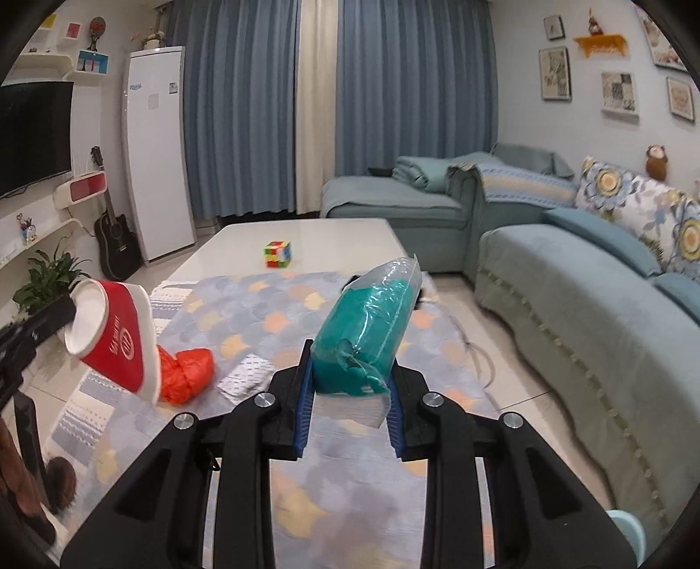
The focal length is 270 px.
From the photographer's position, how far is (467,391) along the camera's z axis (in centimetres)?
32.8

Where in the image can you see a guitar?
(116, 244)

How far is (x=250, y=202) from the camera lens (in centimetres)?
210.7

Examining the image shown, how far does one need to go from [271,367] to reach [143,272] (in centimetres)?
186.2

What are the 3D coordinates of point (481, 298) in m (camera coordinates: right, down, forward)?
(0.614, 0.063, 1.160)

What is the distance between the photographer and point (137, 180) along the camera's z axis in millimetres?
1356

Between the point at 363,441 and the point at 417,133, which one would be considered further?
the point at 417,133

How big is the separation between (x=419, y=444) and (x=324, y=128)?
2.259 metres

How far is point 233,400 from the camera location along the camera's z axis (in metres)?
0.312

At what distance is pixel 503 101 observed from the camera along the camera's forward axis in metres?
1.730

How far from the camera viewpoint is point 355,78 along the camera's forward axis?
168.3 centimetres

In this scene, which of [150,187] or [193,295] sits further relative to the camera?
[150,187]

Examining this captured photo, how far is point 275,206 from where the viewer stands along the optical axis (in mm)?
2131

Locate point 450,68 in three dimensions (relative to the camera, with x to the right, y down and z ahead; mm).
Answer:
(869, -1870, 1640)

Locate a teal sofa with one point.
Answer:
(582,307)

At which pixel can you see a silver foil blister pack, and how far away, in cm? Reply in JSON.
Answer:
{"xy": [244, 377], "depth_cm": 34.6}

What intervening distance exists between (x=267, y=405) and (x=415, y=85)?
241.7 centimetres

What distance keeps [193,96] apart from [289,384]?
2525 millimetres

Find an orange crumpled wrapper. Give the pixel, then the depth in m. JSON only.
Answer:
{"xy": [185, 372], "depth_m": 0.296}

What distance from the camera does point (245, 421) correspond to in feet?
0.216

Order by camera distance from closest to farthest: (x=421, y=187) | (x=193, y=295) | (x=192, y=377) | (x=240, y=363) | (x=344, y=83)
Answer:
(x=192, y=377), (x=240, y=363), (x=193, y=295), (x=421, y=187), (x=344, y=83)
